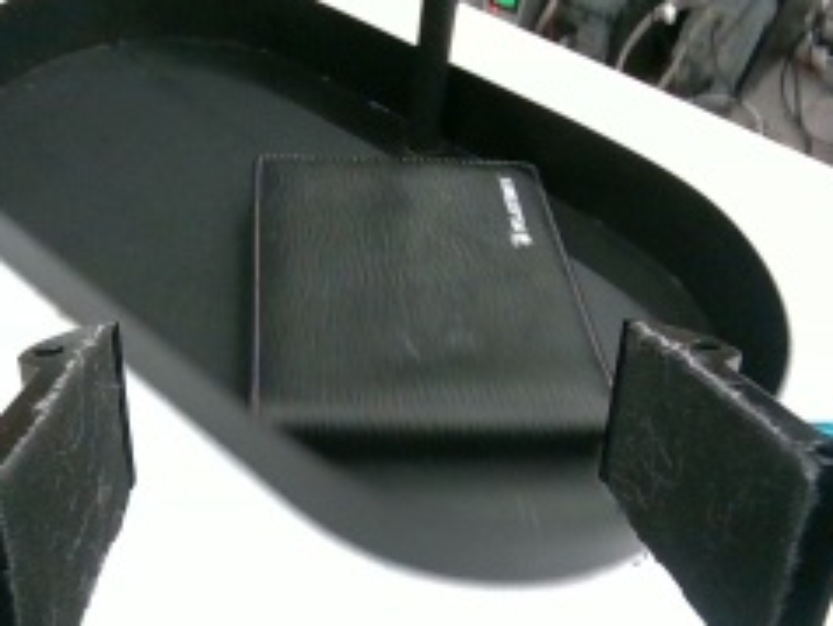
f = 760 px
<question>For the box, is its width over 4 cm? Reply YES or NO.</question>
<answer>YES</answer>
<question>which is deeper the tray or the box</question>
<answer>box</answer>
